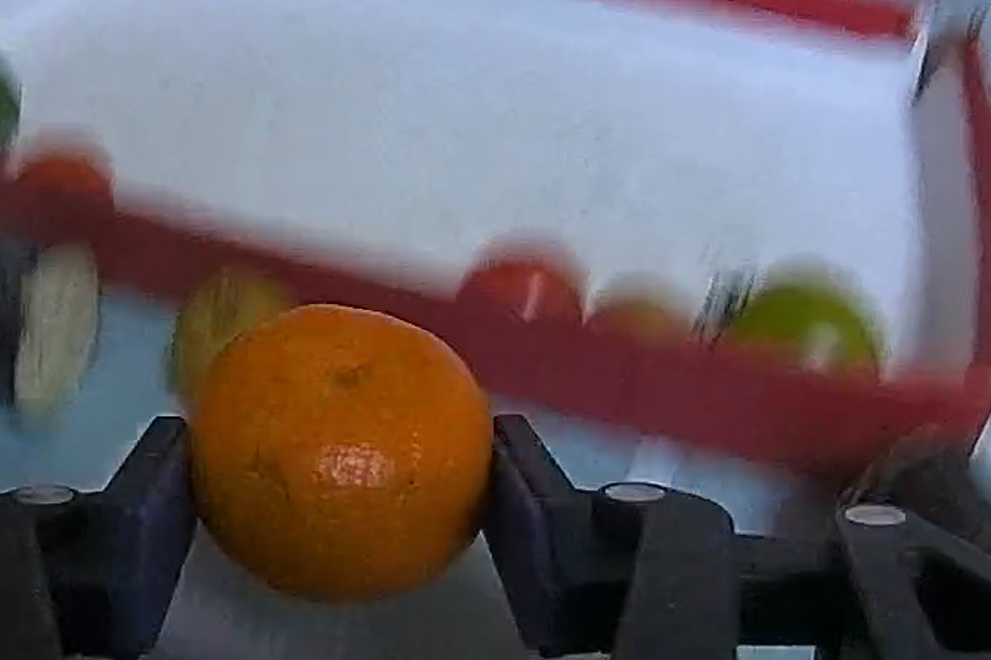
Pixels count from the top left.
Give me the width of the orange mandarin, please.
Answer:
3.1 centimetres
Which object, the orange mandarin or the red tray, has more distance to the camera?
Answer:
the red tray
